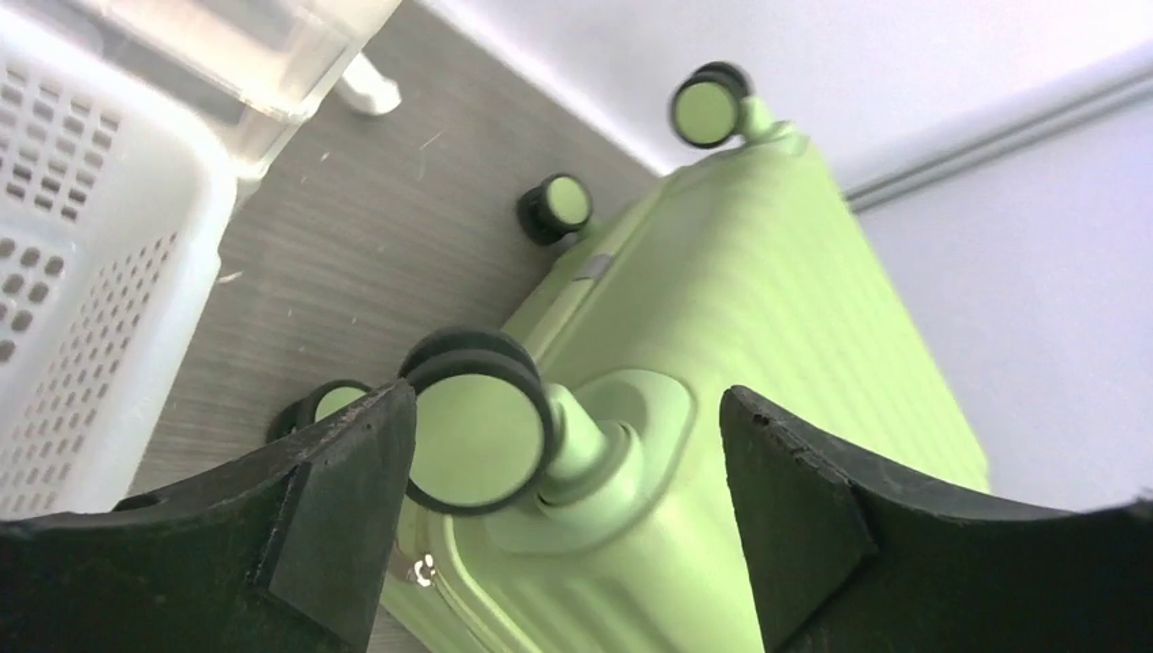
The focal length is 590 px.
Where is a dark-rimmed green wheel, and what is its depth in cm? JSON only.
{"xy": [554, 207], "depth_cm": 53.2}
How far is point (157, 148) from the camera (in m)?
0.262
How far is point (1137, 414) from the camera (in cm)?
56.7
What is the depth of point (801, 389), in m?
0.322
